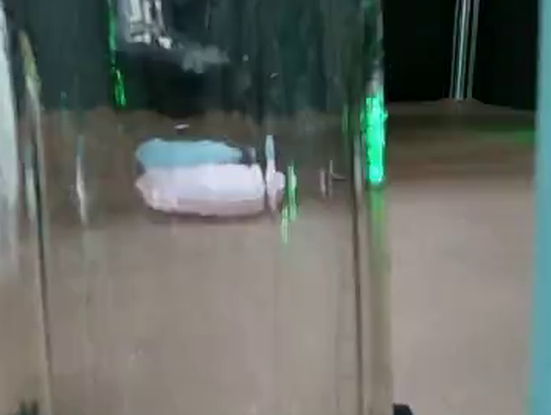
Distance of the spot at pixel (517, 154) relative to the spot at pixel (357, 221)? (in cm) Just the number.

67.4

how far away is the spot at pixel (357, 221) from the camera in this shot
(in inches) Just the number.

4.4

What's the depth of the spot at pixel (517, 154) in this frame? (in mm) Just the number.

725

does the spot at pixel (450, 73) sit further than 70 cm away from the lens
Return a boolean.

True

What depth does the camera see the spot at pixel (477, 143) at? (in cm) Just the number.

80.4

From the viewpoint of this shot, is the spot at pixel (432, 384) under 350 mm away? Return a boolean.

True

